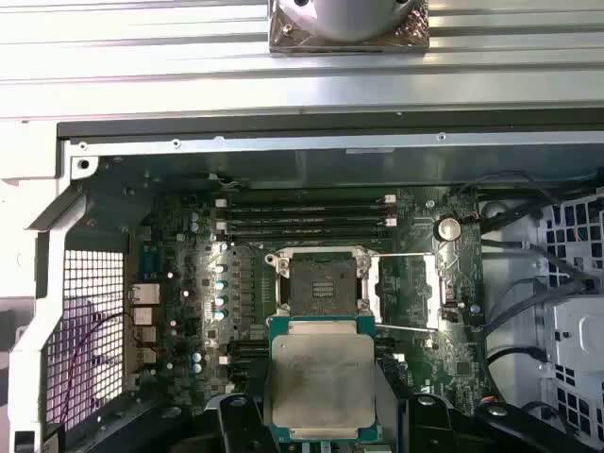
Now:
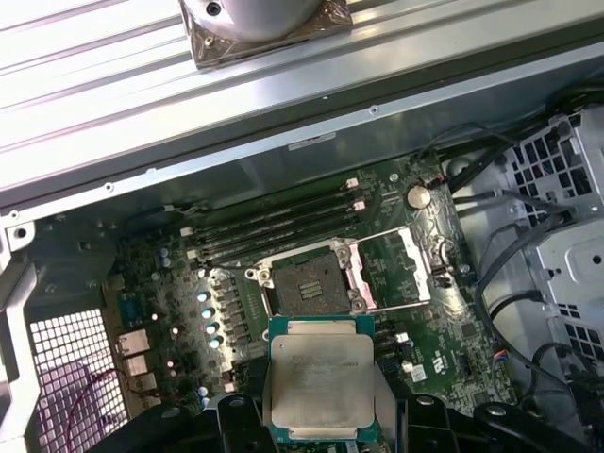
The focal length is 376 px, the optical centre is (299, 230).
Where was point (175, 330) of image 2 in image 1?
[185, 293]
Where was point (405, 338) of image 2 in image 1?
[401, 359]
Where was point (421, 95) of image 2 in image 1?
[489, 135]
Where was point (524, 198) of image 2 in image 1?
[550, 257]
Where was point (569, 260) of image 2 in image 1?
[582, 328]
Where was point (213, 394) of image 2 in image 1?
[206, 363]
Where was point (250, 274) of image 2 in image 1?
[270, 259]
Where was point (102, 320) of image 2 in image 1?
[122, 265]
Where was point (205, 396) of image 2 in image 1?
[197, 362]
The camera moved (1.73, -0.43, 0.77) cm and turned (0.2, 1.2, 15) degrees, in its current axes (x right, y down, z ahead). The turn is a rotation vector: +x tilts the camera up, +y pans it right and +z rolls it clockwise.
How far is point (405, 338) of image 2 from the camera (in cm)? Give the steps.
Same point in image 1: (401, 359)
Lens distortion: small
Without the rotation = (401, 359) rotated by (-0.2, -1.2, -15) degrees = (423, 330)
Parallax in x = 423 − 405 = 18 px
Pixels from centre = 423 − 299 = 124 px
Depth = (focal length × move right − pixels from centre × move ahead) / parallax = (376 × 1.73 − 124 × 0.77) / 18 = (650.48 − 95.48) / 18 = 555 / 18 = 30.8 cm
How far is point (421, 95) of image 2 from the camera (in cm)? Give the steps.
Same point in image 1: (489, 135)
Lens distortion: small
Without the rotation = (489, 135) rotated by (-0.2, -1.2, -15) degrees = (449, 93)
Parallax in x = 449 − 421 = 28 px
Pixels from centre = 449 − 299 = 150 px
Depth = (focal length × move right − pixels from centre × move ahead) / parallax = (376 × 1.73 − 150 × 0.77) / 28 = (650.48 − 115.5) / 28 = 534.98 / 28 = 19.1 cm
